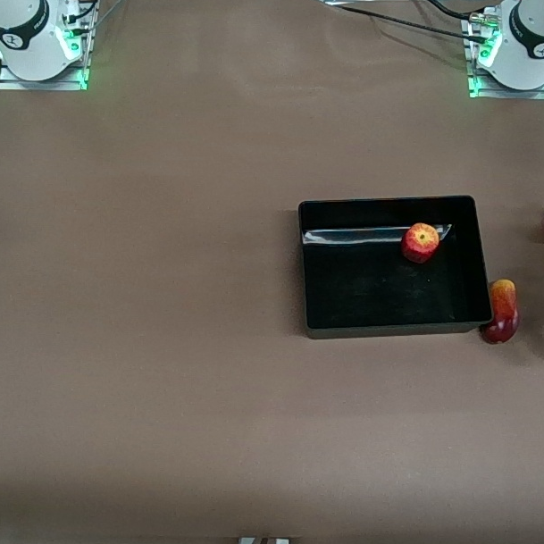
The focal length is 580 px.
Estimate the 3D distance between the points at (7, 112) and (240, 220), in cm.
56.1
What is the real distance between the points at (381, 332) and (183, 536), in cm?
49.5
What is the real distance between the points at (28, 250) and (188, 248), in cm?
31.2
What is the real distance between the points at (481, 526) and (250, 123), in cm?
87.8
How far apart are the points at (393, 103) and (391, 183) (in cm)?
19.2
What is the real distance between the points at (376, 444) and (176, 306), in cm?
44.3
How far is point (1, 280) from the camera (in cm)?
112.0
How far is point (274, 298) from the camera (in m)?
1.105
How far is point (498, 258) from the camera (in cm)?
113.1
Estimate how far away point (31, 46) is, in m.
1.192
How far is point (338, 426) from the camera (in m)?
1.031
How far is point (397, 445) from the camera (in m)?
1.021
